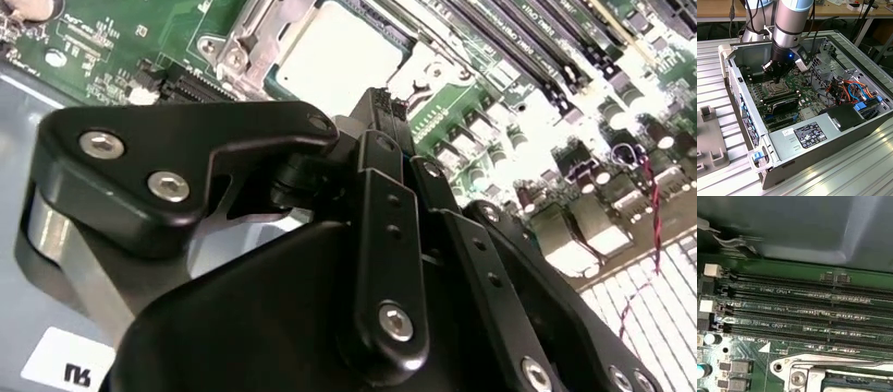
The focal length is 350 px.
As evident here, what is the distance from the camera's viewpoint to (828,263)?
0.210m

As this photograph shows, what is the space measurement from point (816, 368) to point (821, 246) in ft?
0.229

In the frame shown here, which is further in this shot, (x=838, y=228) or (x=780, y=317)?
(x=780, y=317)

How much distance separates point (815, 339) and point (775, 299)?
0.033m

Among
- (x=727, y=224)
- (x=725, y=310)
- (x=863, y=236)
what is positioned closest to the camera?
(x=863, y=236)

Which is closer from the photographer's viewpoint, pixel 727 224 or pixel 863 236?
pixel 863 236

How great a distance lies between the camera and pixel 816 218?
0.507 feet

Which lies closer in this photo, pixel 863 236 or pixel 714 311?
pixel 863 236

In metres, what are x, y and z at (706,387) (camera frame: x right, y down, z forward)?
(-0.053, 0.056, 0.205)

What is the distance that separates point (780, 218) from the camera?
0.528 ft

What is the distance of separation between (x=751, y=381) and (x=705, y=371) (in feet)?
0.089

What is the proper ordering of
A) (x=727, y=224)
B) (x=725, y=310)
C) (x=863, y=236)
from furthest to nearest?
1. (x=725, y=310)
2. (x=727, y=224)
3. (x=863, y=236)

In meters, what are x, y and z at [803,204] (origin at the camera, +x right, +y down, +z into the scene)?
(0.004, -0.036, 0.142)

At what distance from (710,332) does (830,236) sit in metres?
0.087

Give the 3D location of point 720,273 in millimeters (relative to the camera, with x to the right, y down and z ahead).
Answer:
(-42, -11, 200)

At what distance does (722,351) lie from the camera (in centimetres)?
20.7

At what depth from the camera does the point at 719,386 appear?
20.3cm

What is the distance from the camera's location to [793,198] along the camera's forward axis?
138 mm

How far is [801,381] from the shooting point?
0.195m

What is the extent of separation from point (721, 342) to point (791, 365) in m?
0.045

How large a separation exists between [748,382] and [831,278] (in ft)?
0.261

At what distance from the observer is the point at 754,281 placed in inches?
8.28

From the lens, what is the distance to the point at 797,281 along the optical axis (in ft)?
0.683
